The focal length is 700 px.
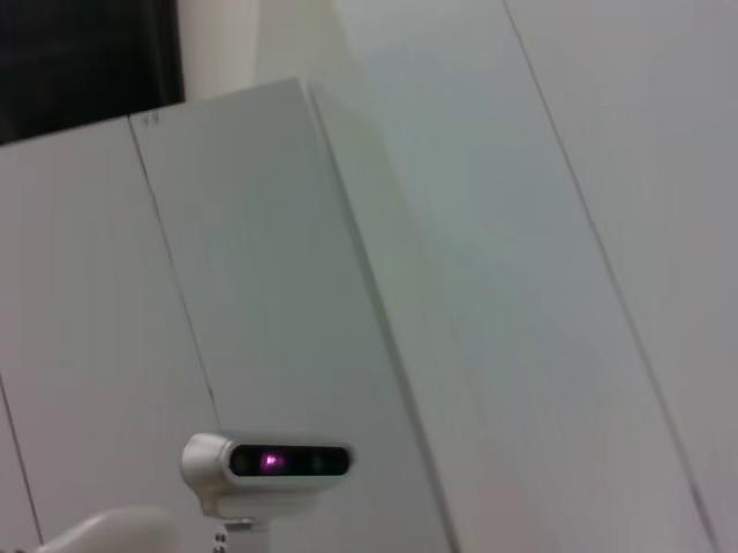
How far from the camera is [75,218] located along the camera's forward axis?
133.5cm

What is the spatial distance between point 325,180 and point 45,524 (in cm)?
80.2

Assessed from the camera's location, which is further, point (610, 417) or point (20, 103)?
point (20, 103)

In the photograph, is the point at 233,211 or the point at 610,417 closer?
the point at 610,417

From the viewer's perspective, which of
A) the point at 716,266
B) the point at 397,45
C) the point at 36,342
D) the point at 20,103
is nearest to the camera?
the point at 716,266

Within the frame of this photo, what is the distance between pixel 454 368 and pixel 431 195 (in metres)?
0.275

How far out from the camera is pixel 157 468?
1262mm

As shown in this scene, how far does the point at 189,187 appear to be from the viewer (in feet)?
4.461

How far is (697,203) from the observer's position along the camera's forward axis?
48.5 centimetres

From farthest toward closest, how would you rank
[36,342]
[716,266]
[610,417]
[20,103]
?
[20,103], [36,342], [610,417], [716,266]

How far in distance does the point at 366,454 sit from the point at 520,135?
2.580 feet

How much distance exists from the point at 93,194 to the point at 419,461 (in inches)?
31.38

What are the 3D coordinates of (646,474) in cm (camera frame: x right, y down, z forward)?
(24.6, 17.8, 64.3)

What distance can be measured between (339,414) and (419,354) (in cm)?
21.8

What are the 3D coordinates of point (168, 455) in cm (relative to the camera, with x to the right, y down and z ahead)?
(-37.4, 31.7, 126.7)

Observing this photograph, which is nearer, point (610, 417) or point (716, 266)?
point (716, 266)

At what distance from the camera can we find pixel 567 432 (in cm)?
75.9

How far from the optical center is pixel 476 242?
823 millimetres

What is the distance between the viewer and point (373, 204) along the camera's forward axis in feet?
3.911

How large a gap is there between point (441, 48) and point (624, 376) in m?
0.393

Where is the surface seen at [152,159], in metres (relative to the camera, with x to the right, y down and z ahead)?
(-0.436, -0.235, 1.366)

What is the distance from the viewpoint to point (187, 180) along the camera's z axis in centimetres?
136.2

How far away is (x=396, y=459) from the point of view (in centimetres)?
128.7
